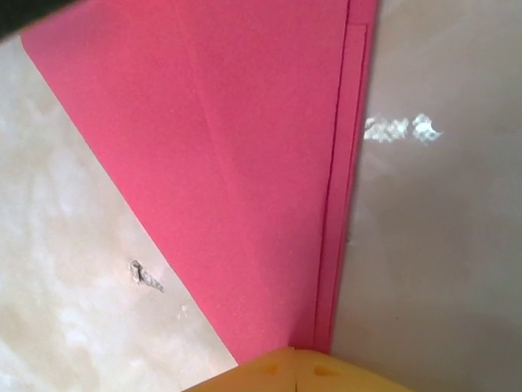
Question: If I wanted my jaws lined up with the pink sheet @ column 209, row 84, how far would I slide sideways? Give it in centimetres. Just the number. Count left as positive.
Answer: 1.9

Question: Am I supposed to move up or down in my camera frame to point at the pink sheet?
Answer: up

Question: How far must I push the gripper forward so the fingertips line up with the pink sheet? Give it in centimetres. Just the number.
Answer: 1.8

